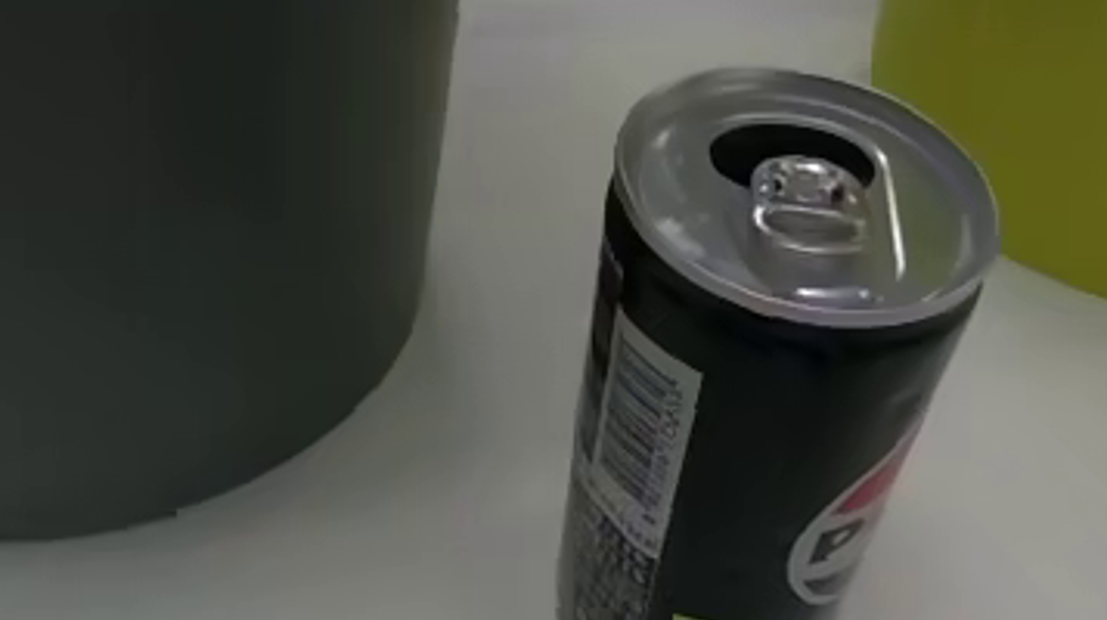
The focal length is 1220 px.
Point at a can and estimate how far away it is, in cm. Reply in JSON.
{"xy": [786, 413], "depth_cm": 15.6}
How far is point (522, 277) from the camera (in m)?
0.292
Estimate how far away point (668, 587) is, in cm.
18.8
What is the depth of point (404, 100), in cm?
21.2
